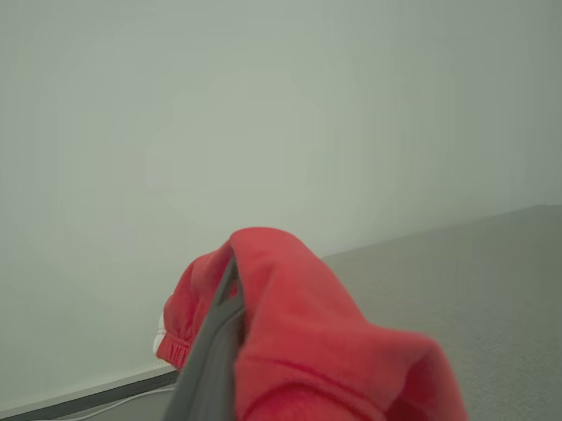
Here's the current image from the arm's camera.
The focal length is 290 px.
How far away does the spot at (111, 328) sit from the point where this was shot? 66.3 cm
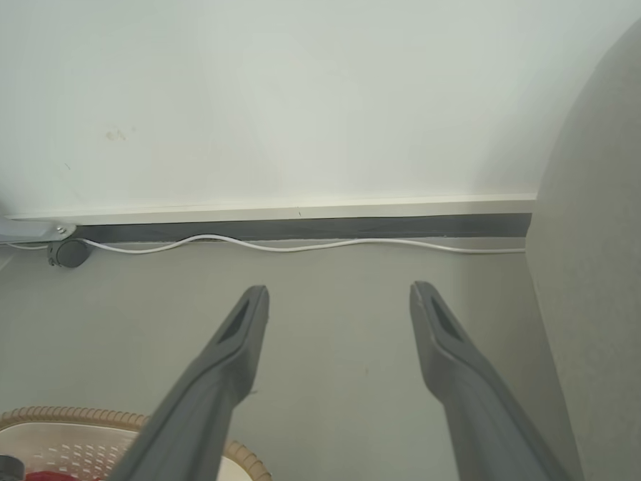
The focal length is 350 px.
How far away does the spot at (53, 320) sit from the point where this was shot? 58.2 cm
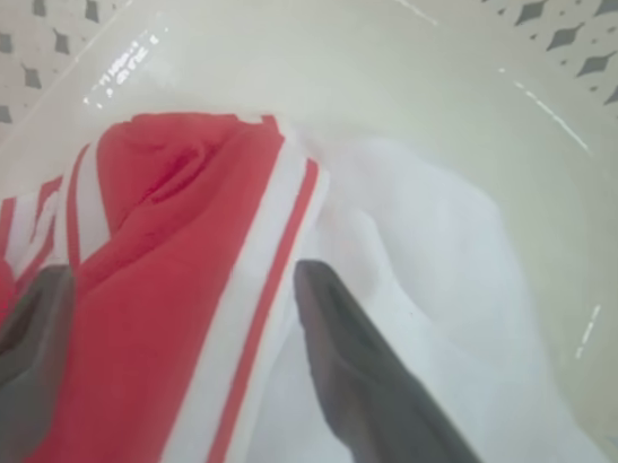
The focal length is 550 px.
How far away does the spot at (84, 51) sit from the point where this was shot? 16.5 cm
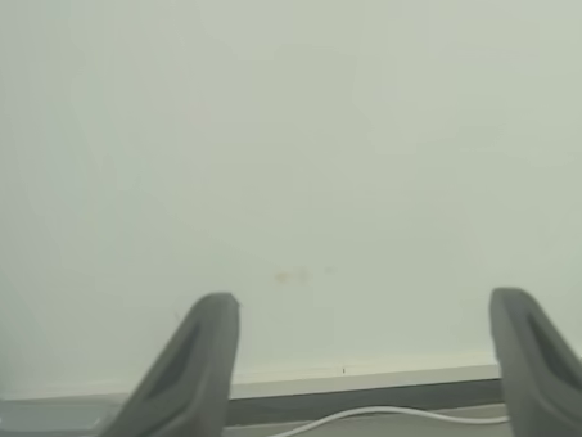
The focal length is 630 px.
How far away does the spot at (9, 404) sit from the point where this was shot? 74.1 cm
